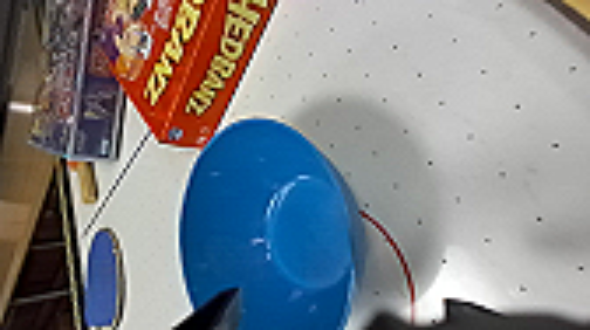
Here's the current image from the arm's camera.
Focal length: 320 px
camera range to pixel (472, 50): 17 cm
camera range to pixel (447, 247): 17 cm
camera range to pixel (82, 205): 66 cm
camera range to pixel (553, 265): 14 cm
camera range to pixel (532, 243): 14 cm
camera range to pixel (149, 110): 33 cm
